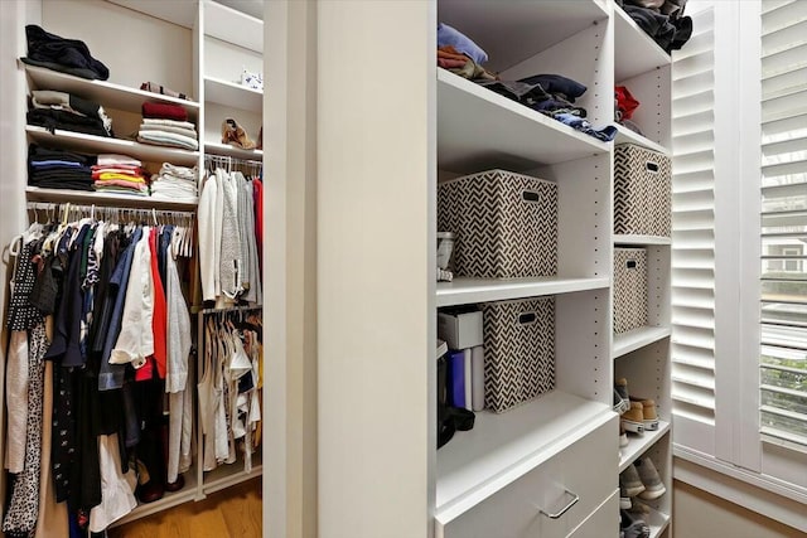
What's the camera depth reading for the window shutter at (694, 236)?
Approximately 1.55 metres.

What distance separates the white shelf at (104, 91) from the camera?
2.10 metres or so.

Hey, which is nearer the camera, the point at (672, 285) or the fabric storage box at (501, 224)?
The fabric storage box at (501, 224) sits closer.

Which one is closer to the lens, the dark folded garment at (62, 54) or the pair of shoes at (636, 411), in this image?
The pair of shoes is closer to the camera.

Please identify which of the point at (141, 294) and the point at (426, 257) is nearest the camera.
The closer one is the point at (426, 257).

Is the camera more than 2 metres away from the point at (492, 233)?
nope

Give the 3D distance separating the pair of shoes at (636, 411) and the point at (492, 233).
approx 0.91 metres

